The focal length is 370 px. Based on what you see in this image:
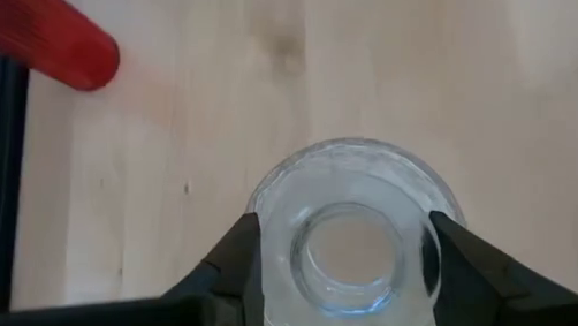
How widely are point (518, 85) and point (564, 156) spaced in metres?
0.05

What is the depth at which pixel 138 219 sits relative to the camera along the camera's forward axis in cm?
27.6

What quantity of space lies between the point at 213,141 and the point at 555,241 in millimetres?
231

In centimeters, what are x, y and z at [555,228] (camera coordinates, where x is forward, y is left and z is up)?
(21.5, -16.1, -4.0)

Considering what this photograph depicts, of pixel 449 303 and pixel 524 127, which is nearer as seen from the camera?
pixel 449 303

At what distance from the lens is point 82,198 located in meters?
0.29

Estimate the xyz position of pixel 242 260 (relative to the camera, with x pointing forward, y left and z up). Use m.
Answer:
(0.076, 0.009, -0.020)

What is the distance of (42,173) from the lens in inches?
11.96

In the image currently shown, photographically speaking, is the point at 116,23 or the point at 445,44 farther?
the point at 116,23

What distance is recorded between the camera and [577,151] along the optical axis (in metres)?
0.22

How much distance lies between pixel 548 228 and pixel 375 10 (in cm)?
18.3

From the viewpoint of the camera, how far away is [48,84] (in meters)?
0.32

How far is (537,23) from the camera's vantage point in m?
0.24

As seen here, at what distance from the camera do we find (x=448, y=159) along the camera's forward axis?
237 mm

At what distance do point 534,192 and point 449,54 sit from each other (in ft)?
0.34

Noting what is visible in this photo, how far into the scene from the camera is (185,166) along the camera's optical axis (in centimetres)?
27.6

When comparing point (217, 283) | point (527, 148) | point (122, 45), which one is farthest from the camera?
point (122, 45)

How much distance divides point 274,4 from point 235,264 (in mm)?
253

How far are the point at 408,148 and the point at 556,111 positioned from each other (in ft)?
0.31

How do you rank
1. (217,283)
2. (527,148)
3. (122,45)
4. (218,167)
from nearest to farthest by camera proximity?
(217,283) → (527,148) → (218,167) → (122,45)

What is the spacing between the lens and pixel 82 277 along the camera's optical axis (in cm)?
27.8

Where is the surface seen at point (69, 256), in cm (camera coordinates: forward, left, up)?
(28.4, 16.3, -7.0)

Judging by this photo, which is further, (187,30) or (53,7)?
(187,30)
